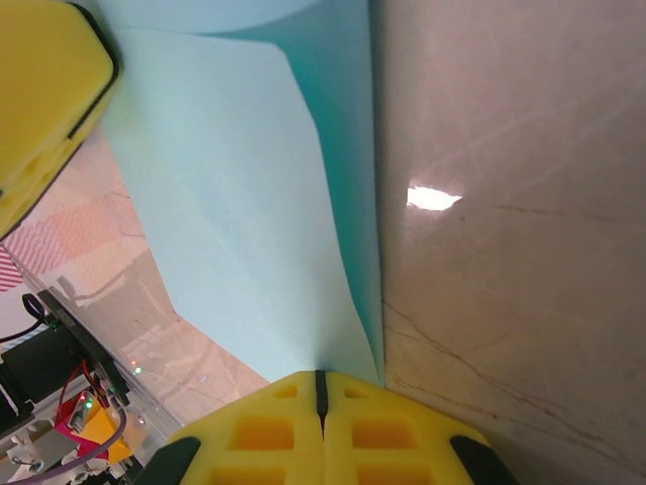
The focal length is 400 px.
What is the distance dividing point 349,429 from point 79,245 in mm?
209

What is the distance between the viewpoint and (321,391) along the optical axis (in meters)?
0.078

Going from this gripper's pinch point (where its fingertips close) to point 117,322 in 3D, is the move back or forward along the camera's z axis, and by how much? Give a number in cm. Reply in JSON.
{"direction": "forward", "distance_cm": 16.3}

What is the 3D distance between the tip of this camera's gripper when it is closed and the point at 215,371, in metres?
0.077

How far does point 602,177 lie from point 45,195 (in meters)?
0.251

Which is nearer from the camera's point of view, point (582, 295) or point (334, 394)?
point (582, 295)

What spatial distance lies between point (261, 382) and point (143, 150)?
0.077 m

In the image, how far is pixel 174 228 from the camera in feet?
0.367

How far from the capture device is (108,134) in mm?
113

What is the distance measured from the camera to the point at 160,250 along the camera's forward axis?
129 millimetres

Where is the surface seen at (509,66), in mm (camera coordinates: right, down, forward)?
(18, -17, 38)

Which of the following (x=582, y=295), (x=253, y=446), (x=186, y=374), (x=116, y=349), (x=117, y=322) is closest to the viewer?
(x=582, y=295)

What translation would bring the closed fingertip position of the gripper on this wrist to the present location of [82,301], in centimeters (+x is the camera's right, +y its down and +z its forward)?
(-19.4, 1.2, 22.8)

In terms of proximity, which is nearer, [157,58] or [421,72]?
[421,72]

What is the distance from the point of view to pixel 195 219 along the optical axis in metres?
0.099

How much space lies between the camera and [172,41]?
70mm

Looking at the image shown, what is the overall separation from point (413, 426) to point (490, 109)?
5.2cm

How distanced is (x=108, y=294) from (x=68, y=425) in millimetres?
279

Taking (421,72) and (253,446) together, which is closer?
(421,72)

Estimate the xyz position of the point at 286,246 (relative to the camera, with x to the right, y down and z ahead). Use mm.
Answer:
(-6, 0, 77)

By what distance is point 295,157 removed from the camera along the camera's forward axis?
6.3cm

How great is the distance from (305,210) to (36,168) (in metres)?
0.060

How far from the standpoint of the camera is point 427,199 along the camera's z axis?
5.2cm

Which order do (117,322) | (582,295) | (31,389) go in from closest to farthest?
(582,295) → (117,322) → (31,389)

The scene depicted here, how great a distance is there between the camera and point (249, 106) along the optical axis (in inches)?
2.54

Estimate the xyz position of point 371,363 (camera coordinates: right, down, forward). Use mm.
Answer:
(11, 23, 78)

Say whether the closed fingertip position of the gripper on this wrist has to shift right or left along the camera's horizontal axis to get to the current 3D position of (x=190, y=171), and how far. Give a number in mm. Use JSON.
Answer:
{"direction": "left", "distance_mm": 30}
